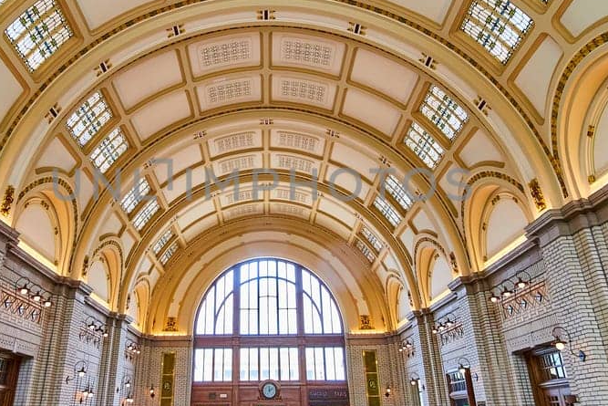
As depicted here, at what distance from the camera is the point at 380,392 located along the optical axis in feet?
83.9

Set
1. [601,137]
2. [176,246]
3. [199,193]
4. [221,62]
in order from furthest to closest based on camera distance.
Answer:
[176,246] → [199,193] → [221,62] → [601,137]

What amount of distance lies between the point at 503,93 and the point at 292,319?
1852 cm

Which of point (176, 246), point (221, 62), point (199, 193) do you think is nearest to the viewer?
point (221, 62)

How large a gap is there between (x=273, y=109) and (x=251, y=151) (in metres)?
3.20

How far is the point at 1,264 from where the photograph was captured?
10.5m

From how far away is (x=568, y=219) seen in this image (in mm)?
11049

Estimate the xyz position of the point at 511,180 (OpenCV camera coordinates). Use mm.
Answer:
(4856, -604, 12895)

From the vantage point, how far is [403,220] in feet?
63.5

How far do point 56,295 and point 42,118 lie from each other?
5.73m

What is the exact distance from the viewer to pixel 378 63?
13787 mm

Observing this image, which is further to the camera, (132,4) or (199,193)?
(199,193)

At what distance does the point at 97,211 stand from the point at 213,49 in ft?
19.8

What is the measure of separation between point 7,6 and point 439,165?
1157cm

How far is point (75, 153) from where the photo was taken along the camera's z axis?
1339 centimetres

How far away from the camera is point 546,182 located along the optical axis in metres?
11.3

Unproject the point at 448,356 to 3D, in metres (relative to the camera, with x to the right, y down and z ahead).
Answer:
(4.76, 5.14, 18.44)

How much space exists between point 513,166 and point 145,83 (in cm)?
963

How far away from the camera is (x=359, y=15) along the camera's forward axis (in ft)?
39.6

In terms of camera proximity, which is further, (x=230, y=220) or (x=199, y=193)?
(x=230, y=220)

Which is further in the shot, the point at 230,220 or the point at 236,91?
the point at 230,220

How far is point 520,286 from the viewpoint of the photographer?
13.7 metres

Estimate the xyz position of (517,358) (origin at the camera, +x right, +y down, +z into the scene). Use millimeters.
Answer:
(5397, 3956, 14218)
